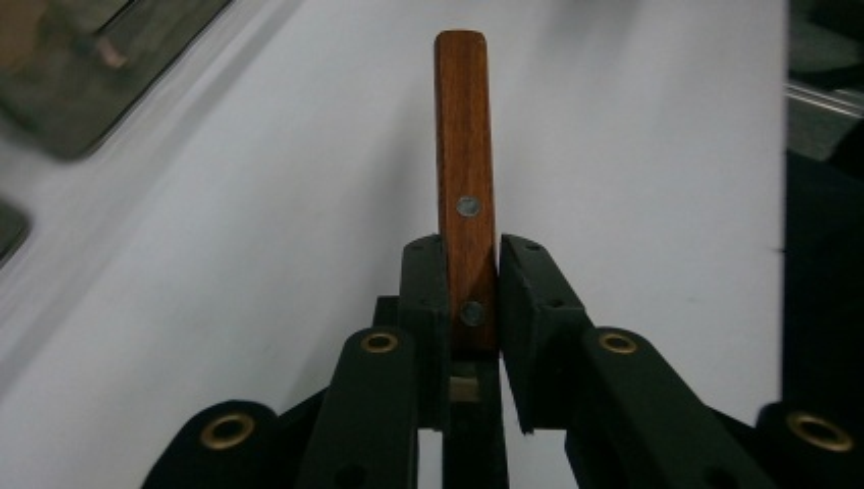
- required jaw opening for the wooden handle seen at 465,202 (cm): 1.2
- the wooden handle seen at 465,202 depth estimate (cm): 9.8
